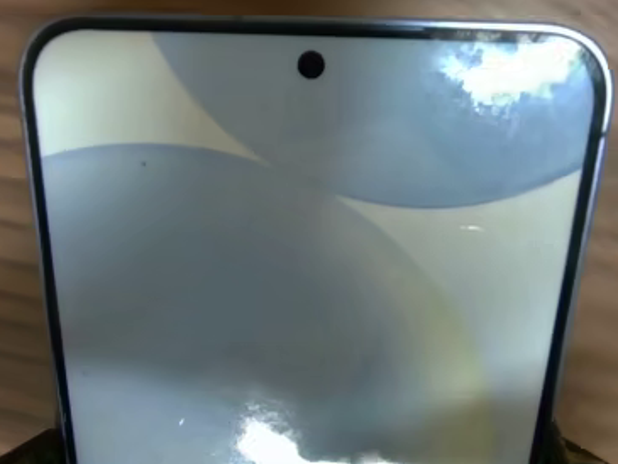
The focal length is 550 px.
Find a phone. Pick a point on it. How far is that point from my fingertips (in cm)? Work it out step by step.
Where the fingertips would meet: pixel (305, 461), depth ~ 9.5 cm
Phone: pixel (310, 300), depth ~ 7.7 cm
Ahead = object depth - fingertip depth = 7.7 - 9.5 = -1.8 cm
Right of the fingertips ~ 0.1 cm
Down from the fingertips ~ -2.9 cm
Distance = sqrt(ahead**2 + right**2 + down**2) = sqrt((-1.8)**2 + 0.1**2 + (-2.9)**2) = 3.4 cm
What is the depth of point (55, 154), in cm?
7.3
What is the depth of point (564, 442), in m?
0.089
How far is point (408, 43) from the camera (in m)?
0.066
